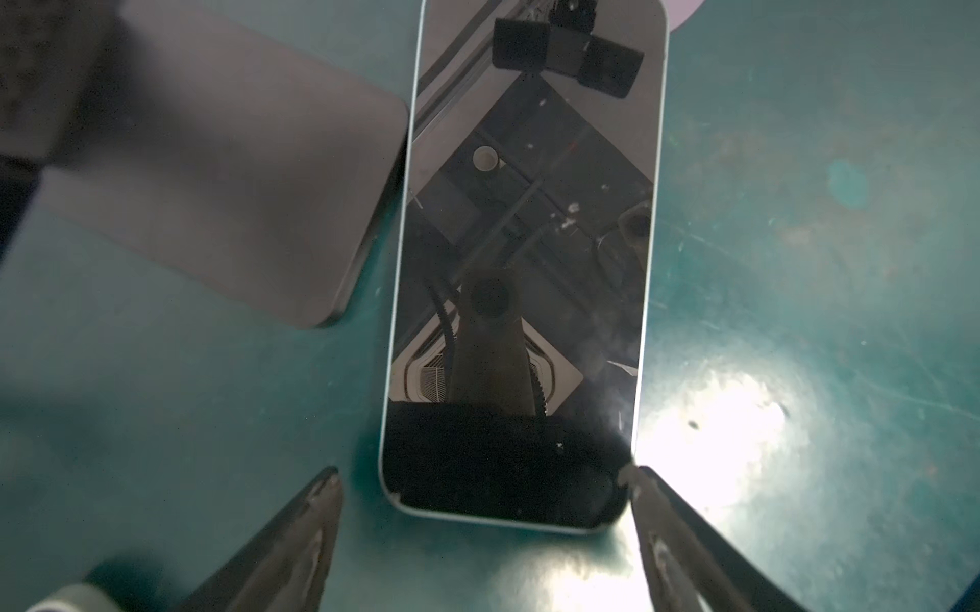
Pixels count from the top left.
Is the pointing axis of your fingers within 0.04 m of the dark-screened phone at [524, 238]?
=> nope
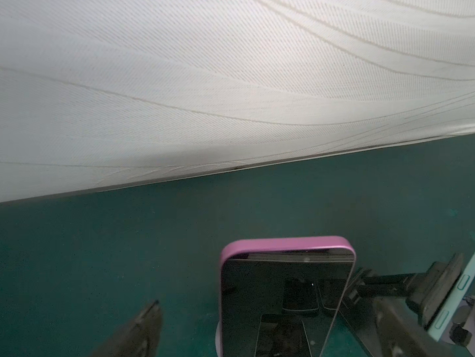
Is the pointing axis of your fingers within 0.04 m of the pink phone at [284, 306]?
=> yep
